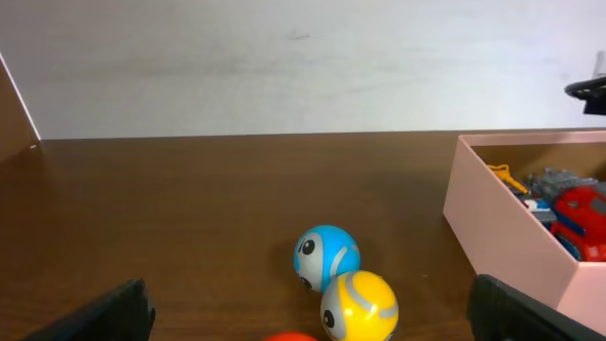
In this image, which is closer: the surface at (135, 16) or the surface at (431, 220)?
The surface at (431, 220)

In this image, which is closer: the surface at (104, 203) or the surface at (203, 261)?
The surface at (203, 261)

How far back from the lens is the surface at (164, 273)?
Roughly 33.6 centimeters

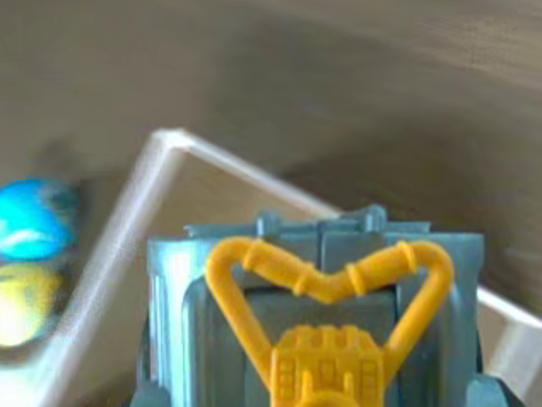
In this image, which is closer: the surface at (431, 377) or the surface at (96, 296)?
The surface at (431, 377)

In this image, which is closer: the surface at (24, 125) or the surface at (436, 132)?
The surface at (436, 132)

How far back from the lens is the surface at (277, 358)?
Roughly 5.8 centimeters

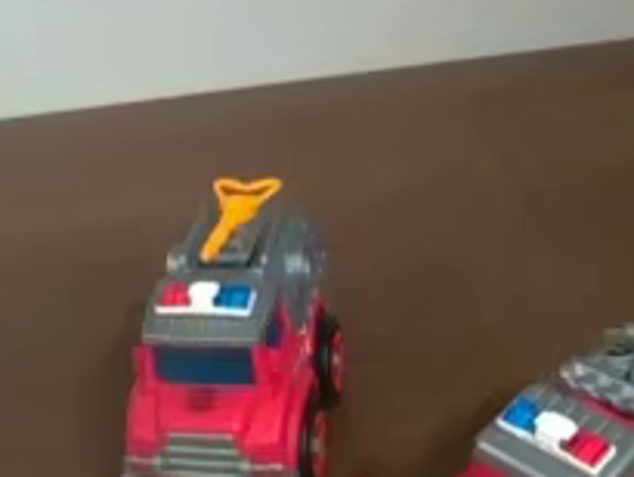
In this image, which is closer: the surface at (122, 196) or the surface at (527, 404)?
The surface at (527, 404)

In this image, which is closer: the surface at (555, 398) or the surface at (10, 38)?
The surface at (555, 398)

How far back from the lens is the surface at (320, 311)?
Roughly 36.0 centimeters

